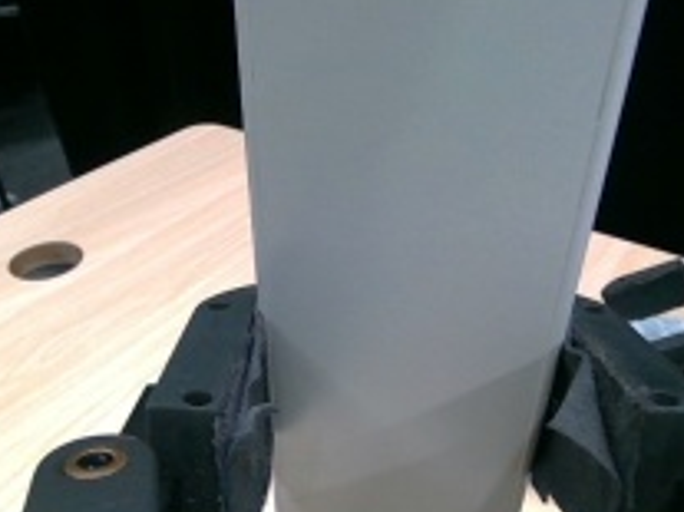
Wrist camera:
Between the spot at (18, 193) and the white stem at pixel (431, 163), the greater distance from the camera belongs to the spot at (18, 193).
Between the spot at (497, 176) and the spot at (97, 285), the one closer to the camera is the spot at (497, 176).
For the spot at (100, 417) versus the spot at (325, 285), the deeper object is the spot at (100, 417).
